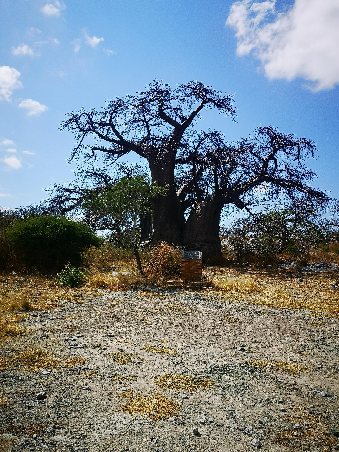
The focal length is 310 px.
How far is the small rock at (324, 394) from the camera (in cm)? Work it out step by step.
Edge pixels: (317, 393), (331, 394)
True span ≈ 12.8 cm
Apparent span = √((331 - 317)² + (394 - 393)²) = 14 px
Depth = focal length × true span / apparent span = 310 × 12.8 / 14 = 283.4 cm
